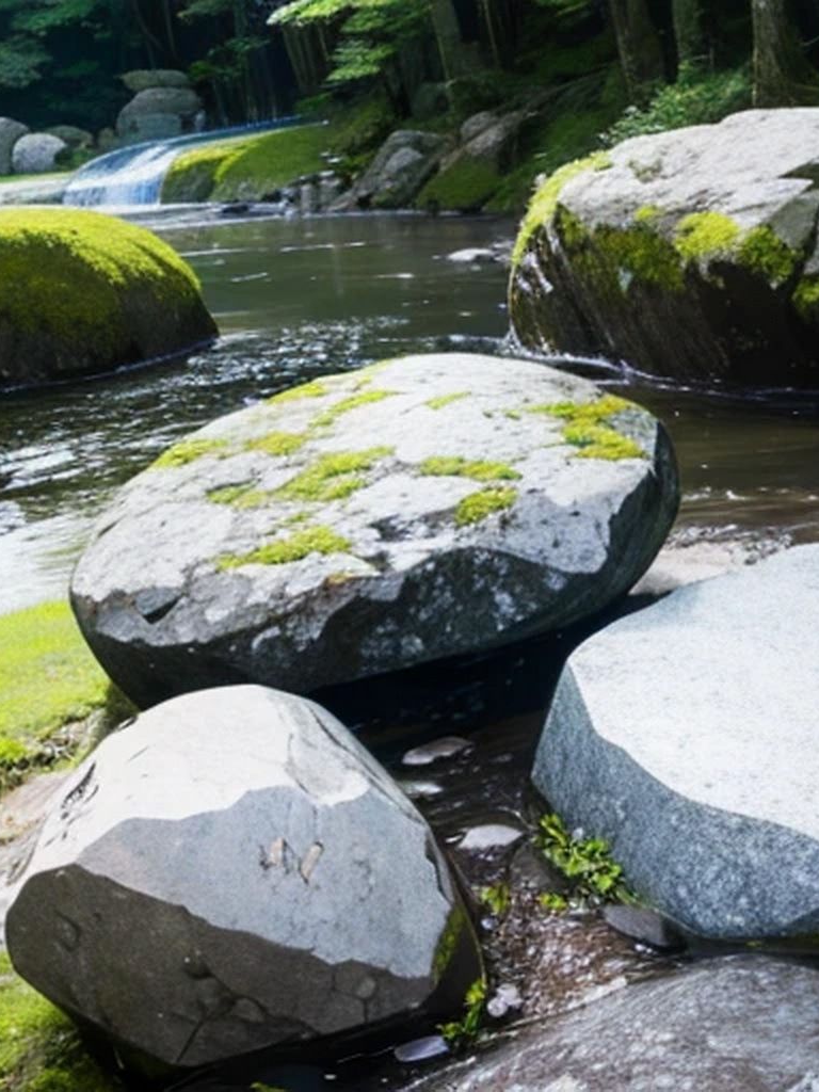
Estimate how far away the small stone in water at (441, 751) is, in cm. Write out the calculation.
Edges: (401, 762), (469, 740)
Actual span ≈ 25.3 cm
Span in pixels = √((469 - 401)² + (762 - 740)²) = 71 px
Focal length ≈ 1380 px
Distance from the camera = focal length × actual span / span in pixels = 1380 × 25.3 / 71 = 491.7 cm
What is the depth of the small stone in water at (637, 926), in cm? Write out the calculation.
Edges: (603, 906), (682, 944)
Actual span ≈ 23.4 cm
Span in pixels = √((682 - 603)² + (944 - 906)²) = 88 px
Distance from the camera = focal length × actual span / span in pixels = 1380 × 23.4 / 88 = 367.0 cm
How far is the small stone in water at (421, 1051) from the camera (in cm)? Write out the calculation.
Edges: (395, 1058), (447, 1042)
Actual span ≈ 13.1 cm
Span in pixels = √((447 - 395)² + (1058 - 1042)²) = 54 px
Distance from the camera = focal length × actual span / span in pixels = 1380 × 13.1 / 54 = 334.8 cm
